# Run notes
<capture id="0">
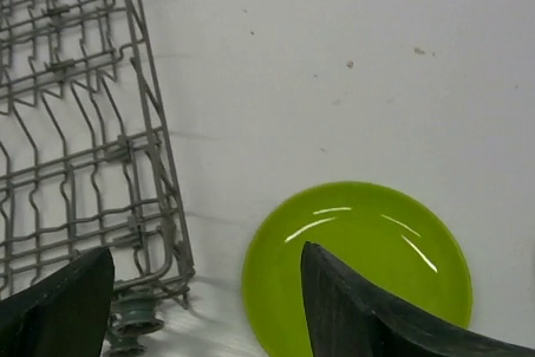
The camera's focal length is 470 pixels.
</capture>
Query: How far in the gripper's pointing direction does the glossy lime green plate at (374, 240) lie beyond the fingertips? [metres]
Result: 0.111
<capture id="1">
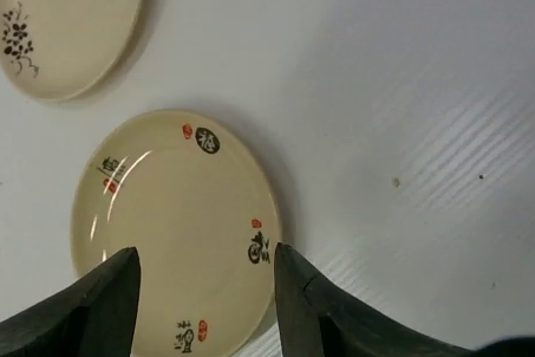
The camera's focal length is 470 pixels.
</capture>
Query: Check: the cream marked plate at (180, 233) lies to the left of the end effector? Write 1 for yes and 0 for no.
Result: 1
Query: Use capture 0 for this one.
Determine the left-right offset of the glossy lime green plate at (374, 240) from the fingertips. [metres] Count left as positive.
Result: -0.116
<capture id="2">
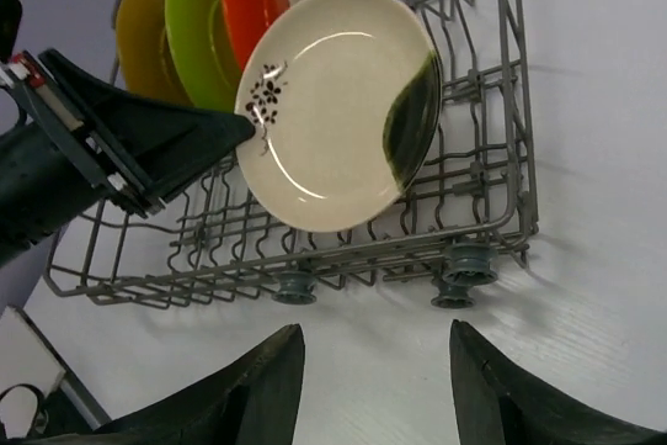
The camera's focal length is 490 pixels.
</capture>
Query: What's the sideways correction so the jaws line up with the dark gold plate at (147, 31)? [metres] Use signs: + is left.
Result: 0.202
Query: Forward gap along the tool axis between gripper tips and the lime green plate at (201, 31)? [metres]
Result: 0.313
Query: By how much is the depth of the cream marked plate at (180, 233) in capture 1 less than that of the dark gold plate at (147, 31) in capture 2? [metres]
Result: 0.130
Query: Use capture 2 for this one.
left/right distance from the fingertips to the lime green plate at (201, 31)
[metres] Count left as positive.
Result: 0.147
